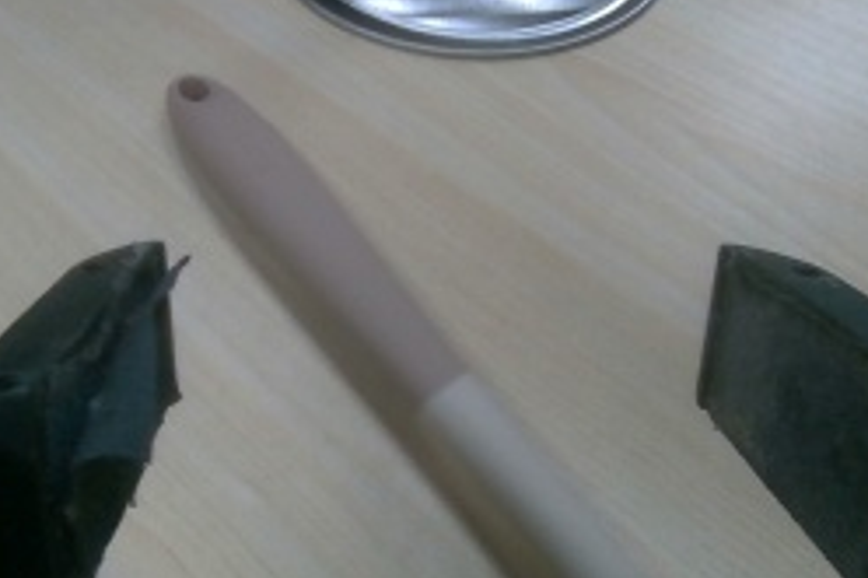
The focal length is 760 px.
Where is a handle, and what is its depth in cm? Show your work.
Pixel: (323, 253)
Edges: (280, 261), (341, 209)
Span in pixels = √((341 - 280)² + (261 - 209)²) = 80 px
Actual span ≈ 2.2 cm
Distance from the camera = focal length · actual span / span in pixels = 760 · 2.2 / 80 = 20.9 cm
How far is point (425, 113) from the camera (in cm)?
23.0
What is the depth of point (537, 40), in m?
0.24
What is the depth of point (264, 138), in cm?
21.8
